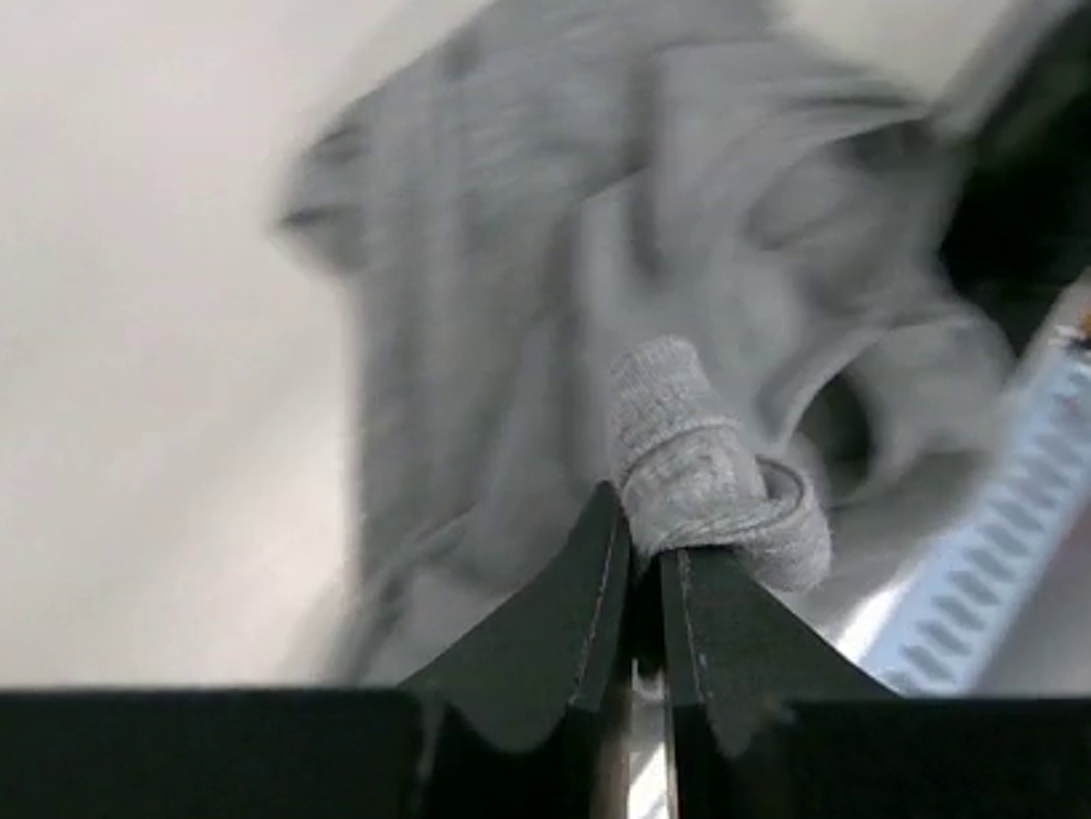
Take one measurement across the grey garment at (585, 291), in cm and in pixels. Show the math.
Actual size ~ 21.0 cm
Endpoints: (359, 336), (943, 221)
Size in pixels = sqrt((943 - 359)**2 + (336 - 221)**2) = 595 px
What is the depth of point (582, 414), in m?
0.301
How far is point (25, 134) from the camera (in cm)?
32.9
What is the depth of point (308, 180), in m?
0.348
